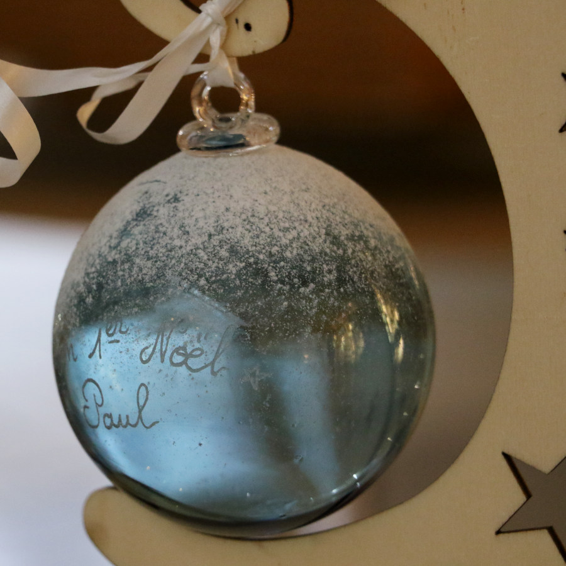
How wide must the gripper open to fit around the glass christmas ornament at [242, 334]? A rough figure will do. Approx. 8cm.
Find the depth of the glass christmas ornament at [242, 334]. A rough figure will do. Approx. 24cm.
